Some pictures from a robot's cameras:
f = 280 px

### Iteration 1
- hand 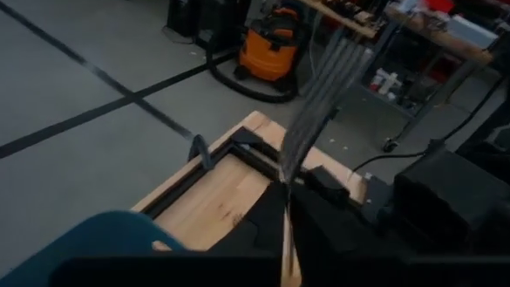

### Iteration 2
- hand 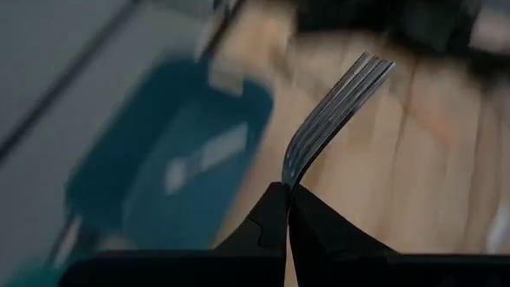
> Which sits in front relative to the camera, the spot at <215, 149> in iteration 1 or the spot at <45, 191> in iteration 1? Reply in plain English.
The spot at <215, 149> in iteration 1, it seems.
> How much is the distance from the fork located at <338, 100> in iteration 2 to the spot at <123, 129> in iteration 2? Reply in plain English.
Looks like 0.35 m.
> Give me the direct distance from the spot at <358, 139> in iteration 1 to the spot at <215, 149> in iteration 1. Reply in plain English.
Close to 2.04 m.
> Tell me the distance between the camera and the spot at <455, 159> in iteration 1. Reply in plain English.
I'd estimate 0.15 m.
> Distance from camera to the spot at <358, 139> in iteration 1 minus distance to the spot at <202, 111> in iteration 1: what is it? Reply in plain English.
0.31 m farther.
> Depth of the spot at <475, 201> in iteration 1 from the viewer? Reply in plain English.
Looks like 0.14 m.
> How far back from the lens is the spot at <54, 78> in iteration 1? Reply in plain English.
1.86 m, roughly.
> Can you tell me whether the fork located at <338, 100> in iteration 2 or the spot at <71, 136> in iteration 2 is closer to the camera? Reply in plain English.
The nearer one is the fork located at <338, 100> in iteration 2.
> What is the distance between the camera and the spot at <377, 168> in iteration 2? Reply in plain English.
Its depth is about 0.47 m.
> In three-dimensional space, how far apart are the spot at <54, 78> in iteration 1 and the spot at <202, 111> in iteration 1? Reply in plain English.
About 0.96 m apart.
